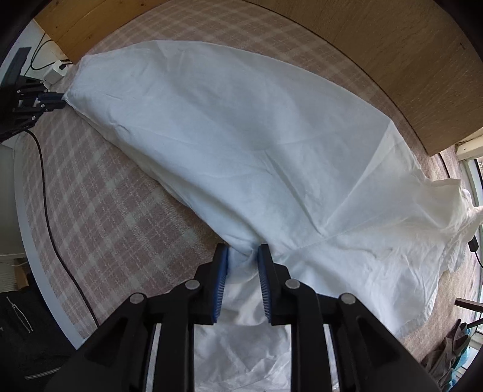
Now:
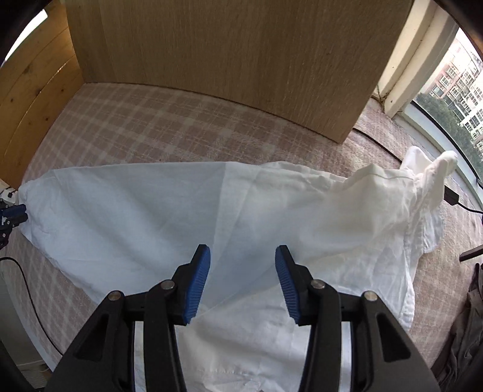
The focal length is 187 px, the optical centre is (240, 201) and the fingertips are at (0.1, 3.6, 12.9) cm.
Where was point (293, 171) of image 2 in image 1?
[412, 155]
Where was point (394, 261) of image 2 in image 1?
[434, 261]
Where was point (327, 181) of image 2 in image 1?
[423, 175]
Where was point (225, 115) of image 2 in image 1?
[364, 83]
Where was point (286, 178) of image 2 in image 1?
[408, 156]
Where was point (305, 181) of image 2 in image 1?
[412, 166]
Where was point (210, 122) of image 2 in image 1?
[352, 81]
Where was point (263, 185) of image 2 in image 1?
[398, 151]
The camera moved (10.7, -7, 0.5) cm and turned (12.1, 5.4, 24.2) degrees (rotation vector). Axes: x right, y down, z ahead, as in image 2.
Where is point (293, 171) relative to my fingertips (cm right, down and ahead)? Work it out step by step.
Match in image 1: (412, 155)
Lens distortion: too large to triangulate
Depth ≈ 19.0 cm
Right of the camera ≈ 5.6 cm
Down from the camera ≈ -3.2 cm
From the fingertips = (right, down, depth) - fingertips = (5.6, -3.2, 19.0) - (0.1, 3.6, 12.9) = (5.5, -6.8, 6.1) cm
Between the fingers? no
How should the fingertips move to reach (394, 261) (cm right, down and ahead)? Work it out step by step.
Match in image 1: (434, 261)
Lens distortion: too large to triangulate
Depth ≈ 15.4 cm
Right of the camera ≈ 18.1 cm
Down from the camera ≈ 7.1 cm
From the fingertips = (right, down, depth) - fingertips = (18.1, 7.1, 15.4) - (0.1, 3.6, 12.9) = (18.0, 3.5, 2.5) cm
Between the fingers? no
